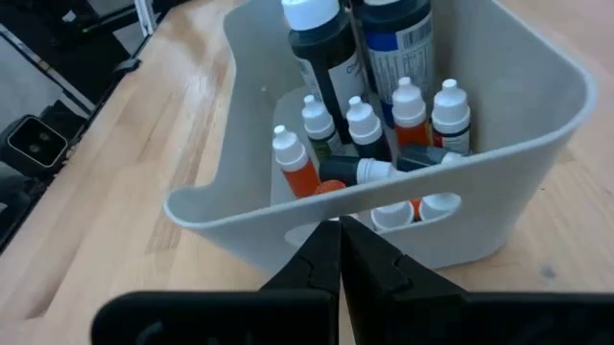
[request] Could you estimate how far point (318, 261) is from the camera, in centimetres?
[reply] 7.1 centimetres
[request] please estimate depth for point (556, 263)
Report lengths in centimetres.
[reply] 13.0 centimetres
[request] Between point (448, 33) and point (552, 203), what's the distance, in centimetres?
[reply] 10.4 centimetres
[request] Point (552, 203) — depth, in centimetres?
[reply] 14.6 centimetres
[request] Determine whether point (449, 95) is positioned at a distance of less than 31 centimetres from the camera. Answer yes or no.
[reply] yes
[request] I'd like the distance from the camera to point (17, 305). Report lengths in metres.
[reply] 0.221 metres
